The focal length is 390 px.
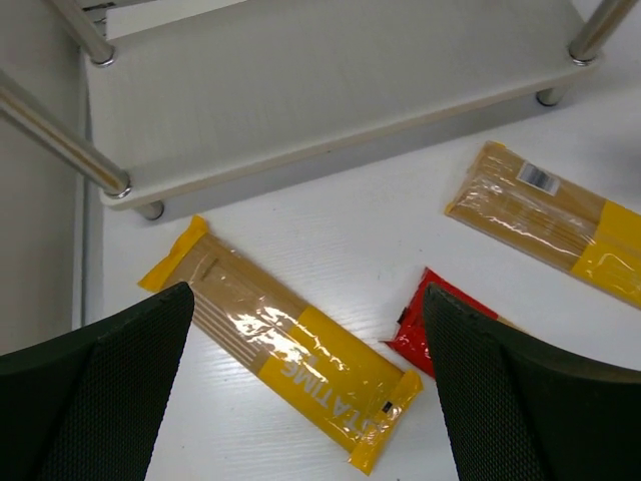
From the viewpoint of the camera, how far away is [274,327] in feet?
1.20

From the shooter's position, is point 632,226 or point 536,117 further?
point 536,117

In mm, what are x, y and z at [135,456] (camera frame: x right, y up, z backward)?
(-50, -58, -106)

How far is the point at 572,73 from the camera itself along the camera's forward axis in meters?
0.37

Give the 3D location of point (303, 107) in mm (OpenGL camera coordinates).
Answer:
(-16, 133, -382)

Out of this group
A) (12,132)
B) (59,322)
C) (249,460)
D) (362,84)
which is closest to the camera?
(249,460)

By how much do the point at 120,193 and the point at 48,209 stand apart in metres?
0.15

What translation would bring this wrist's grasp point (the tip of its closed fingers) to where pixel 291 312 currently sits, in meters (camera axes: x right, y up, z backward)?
(-0.021, -0.047, -0.221)

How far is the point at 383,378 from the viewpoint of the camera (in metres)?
0.35

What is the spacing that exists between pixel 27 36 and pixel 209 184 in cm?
30.1

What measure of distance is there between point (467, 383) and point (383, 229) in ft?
1.05

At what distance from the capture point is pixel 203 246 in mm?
396

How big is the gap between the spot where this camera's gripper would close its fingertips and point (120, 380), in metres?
0.07

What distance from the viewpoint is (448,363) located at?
0.367 feet

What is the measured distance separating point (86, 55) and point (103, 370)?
0.45 metres

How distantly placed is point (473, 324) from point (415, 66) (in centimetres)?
35.0

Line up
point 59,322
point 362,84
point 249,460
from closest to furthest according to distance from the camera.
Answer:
point 249,460
point 362,84
point 59,322

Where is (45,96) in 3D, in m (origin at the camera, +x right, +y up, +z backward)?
(-0.332, 0.178, -0.469)

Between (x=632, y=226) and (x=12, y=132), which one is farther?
(x=12, y=132)

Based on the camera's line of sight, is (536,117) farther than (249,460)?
Yes

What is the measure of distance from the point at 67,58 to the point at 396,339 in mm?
544

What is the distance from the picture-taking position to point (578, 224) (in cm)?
36.7

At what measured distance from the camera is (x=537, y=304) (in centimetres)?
37.7

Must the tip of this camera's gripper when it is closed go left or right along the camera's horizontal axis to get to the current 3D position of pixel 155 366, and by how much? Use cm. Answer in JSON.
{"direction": "left", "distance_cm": 4.4}

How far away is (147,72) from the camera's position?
409mm

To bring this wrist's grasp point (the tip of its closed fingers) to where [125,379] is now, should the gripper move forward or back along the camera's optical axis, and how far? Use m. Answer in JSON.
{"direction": "back", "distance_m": 0.049}

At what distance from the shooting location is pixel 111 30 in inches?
19.94
